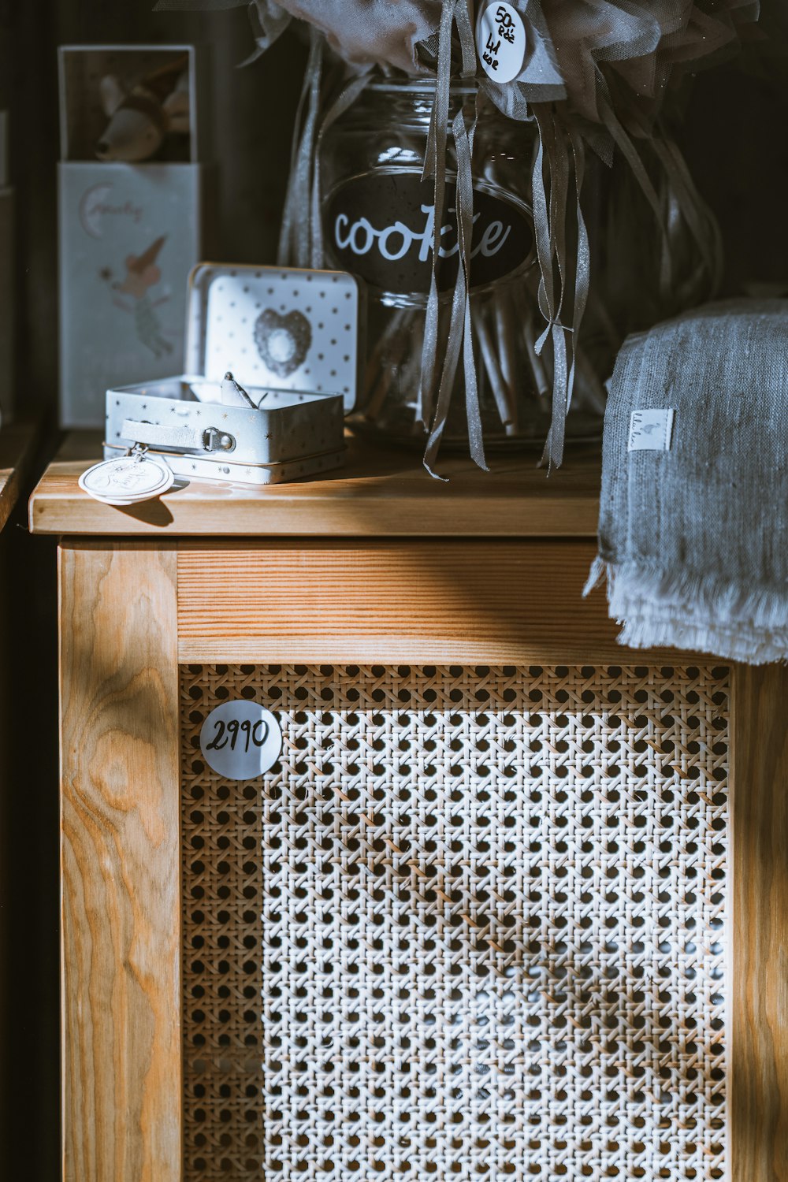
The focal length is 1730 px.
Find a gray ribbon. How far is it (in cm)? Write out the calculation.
Pixel: (302, 165)
Endpoints: (291, 262), (317, 30)
Size in the image = sqrt((317 - 291)**2 + (262 - 30)**2) = 233 px
Actual size ~ 13.1 cm
Depth = focal length * actual size / size in the image = 1730 * 13.1 / 233 = 97.3 cm
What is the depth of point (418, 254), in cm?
89.5
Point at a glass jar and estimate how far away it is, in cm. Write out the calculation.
Pixel: (402, 269)
Endpoints: (377, 84), (508, 446)
Size in the image = sqrt((508 - 377)**2 + (446 - 84)**2) = 385 px
Actual size ~ 20.3 cm
Depth = focal length * actual size / size in the image = 1730 * 20.3 / 385 = 91.2 cm
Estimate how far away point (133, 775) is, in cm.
84.2
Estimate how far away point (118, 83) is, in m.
1.016
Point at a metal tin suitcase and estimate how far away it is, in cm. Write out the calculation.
Pixel: (265, 361)
Endpoints: (106, 458), (357, 292)
Size in the image = sqrt((357 - 106)**2 + (458 - 292)**2) = 301 px
Actual size ~ 16.0 cm
Depth = focal length * actual size / size in the image = 1730 * 16.0 / 301 = 92.0 cm
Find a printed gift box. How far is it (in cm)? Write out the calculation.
Pixel: (125, 215)
Endpoints: (101, 425), (139, 49)
Size in the image = sqrt((139 - 101)**2 + (425 - 49)**2) = 378 px
Actual size ~ 22.2 cm
Depth = focal length * actual size / size in the image = 1730 * 22.2 / 378 = 101.6 cm
